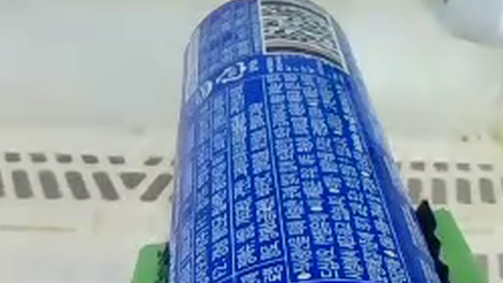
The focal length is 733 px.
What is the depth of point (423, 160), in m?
0.328
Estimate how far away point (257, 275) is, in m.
0.108
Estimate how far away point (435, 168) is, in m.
0.321
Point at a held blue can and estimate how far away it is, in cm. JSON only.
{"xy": [296, 235], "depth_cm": 11.4}
